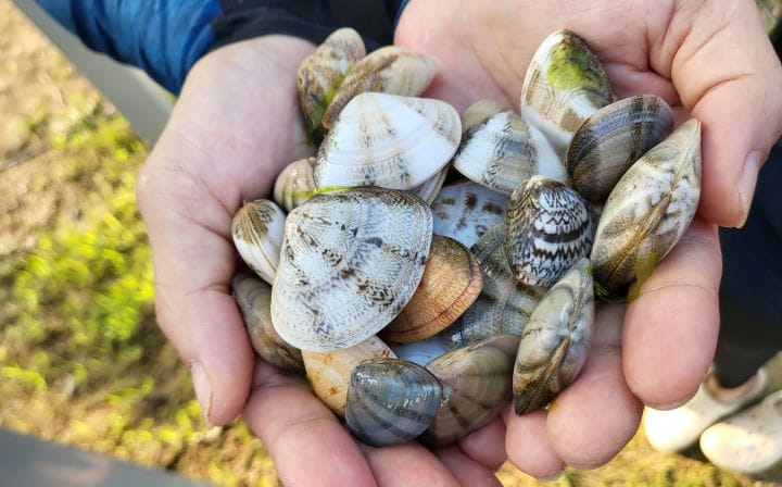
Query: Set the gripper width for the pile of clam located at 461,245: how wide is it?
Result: 11.0 centimetres
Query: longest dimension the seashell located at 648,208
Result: 3.9 centimetres
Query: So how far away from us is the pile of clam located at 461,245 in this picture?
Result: 25.6 centimetres
